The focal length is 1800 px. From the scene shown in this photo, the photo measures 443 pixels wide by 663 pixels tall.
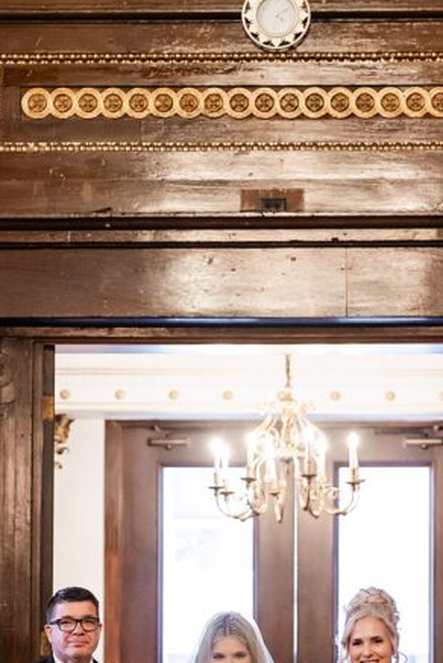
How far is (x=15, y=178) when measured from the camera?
29.1 feet

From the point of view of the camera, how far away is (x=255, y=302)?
8834 millimetres

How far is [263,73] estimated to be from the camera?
8924mm

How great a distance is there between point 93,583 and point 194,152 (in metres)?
4.33

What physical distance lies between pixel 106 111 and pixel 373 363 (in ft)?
12.5

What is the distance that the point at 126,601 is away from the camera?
478 inches

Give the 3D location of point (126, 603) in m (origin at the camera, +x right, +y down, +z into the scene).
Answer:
(-0.65, 1.84, 12.14)

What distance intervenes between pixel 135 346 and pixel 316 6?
1882mm

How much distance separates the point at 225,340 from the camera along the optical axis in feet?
29.3

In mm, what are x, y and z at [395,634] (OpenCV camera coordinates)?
(652, 1135, 6679)

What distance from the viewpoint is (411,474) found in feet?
39.9

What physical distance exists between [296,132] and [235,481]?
9.41ft

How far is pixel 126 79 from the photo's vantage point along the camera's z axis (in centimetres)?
895

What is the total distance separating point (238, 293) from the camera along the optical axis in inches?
347

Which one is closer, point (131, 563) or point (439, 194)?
point (439, 194)

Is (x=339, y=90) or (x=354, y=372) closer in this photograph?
(x=339, y=90)

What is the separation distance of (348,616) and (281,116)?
311 centimetres

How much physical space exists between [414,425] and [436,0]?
3.86 metres

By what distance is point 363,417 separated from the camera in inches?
478

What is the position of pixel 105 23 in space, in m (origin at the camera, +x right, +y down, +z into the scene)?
(-0.57, -1.50, 8.99)

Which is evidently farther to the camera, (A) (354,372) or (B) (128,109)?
(A) (354,372)
